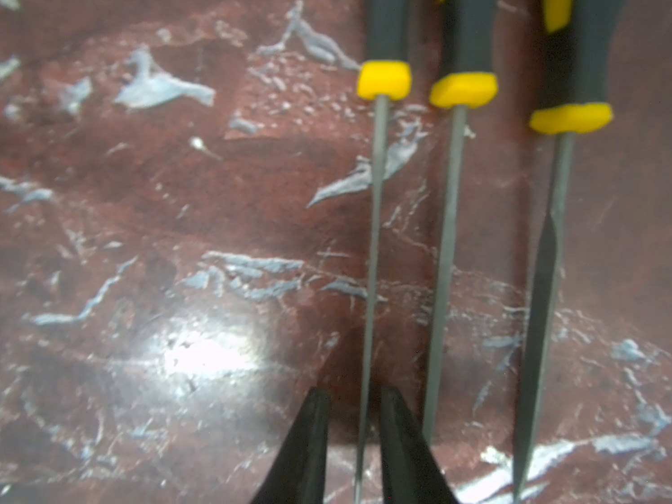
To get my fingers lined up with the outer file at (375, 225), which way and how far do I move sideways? Right 0.2 inches.
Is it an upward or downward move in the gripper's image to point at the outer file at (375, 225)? Up.
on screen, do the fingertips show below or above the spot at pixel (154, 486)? Above.
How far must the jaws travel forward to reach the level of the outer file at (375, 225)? ~0.6 inches.
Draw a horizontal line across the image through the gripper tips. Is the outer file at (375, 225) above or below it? Above.
